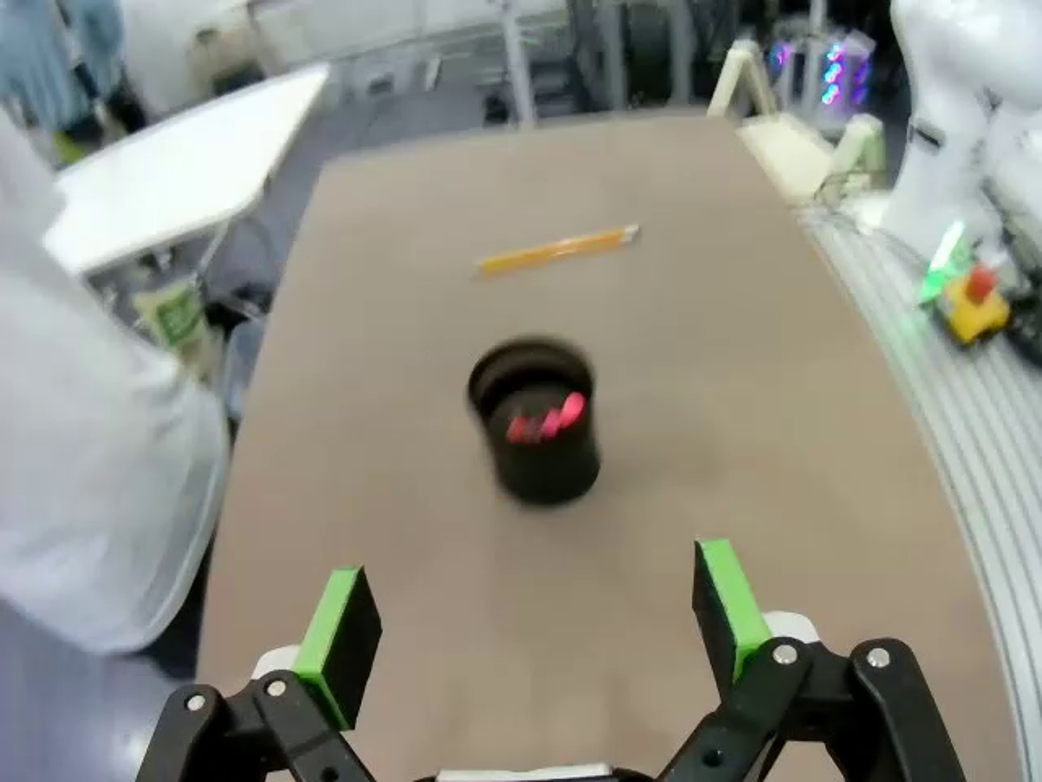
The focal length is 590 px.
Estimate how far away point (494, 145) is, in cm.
75.9
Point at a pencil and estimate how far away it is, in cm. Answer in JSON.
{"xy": [557, 250], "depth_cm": 59.6}
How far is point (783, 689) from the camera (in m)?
0.086
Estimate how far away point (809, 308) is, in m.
0.510
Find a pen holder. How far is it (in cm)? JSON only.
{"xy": [536, 429], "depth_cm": 34.0}
